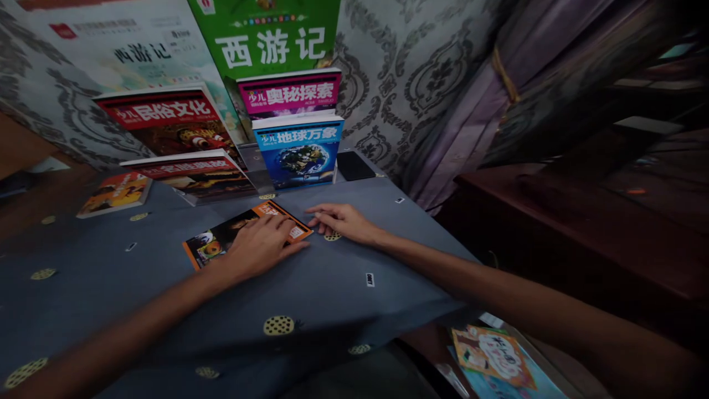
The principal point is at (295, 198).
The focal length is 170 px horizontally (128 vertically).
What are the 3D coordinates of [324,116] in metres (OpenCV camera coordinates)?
(0.049, -0.184, 0.294)

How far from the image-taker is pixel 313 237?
1.063 ft

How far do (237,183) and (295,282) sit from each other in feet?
0.932

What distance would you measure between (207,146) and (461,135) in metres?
0.915

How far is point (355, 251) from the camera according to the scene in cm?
29.4

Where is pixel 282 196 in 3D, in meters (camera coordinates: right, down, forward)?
(-0.030, -0.008, 0.417)

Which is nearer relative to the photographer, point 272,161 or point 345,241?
point 345,241

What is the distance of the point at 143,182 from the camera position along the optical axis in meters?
0.506

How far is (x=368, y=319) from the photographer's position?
233 millimetres

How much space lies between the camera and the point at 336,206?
299 mm

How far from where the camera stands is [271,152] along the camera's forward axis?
326 mm

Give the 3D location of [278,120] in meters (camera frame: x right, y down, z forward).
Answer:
(-0.029, -0.176, 0.293)

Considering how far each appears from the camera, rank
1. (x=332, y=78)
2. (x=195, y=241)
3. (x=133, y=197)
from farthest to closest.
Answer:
(x=133, y=197) > (x=195, y=241) > (x=332, y=78)

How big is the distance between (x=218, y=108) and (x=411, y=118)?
0.733m

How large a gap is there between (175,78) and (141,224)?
1.275 ft

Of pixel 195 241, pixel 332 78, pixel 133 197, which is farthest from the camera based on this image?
pixel 133 197

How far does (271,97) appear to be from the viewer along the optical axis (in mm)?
266

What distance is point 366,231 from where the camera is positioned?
26.2 cm

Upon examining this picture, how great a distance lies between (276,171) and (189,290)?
291 mm

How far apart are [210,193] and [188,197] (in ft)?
0.173

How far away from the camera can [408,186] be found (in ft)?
3.291

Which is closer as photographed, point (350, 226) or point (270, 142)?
point (350, 226)
